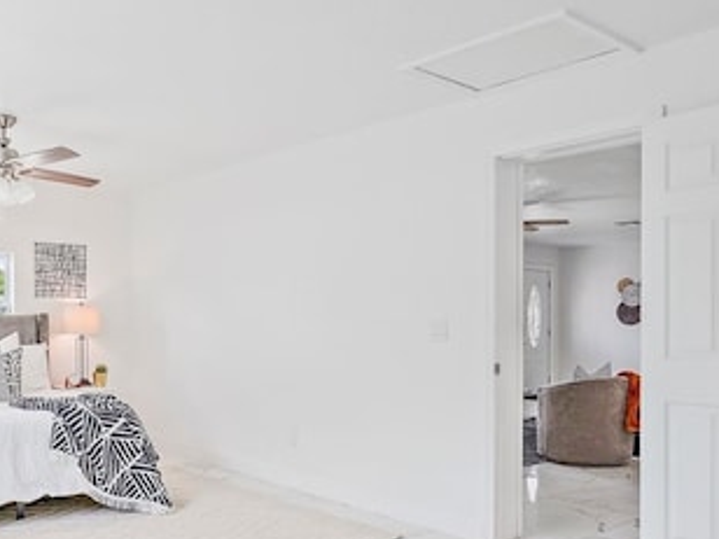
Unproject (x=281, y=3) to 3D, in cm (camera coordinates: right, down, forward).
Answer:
(-31, -100, 298)

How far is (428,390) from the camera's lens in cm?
441

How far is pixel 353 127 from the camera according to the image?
483 cm

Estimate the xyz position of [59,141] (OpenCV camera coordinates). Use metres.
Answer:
(-1.98, -0.84, 4.91)

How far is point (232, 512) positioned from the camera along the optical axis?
443 cm

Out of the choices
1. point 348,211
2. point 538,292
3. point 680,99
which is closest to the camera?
point 680,99

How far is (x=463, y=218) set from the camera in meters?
4.28

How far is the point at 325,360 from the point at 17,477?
204cm

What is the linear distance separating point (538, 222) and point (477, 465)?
12.7 ft

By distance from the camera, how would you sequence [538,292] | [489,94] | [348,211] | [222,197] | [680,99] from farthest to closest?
[538,292] → [222,197] → [348,211] → [489,94] → [680,99]

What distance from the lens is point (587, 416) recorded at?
632cm

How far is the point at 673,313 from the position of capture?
11.2 feet

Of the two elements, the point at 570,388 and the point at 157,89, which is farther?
the point at 570,388

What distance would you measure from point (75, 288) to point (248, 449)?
7.38 ft

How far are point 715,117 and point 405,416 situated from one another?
221 cm

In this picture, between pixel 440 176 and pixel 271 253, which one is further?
pixel 271 253

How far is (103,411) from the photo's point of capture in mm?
4537

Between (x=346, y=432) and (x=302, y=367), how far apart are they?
596 millimetres

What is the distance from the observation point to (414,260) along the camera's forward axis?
14.8 ft

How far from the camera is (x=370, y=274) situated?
4777 millimetres

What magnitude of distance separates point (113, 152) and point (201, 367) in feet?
6.03

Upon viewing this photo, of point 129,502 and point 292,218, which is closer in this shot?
point 129,502

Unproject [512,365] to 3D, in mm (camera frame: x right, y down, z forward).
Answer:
(796, 519, 4214)
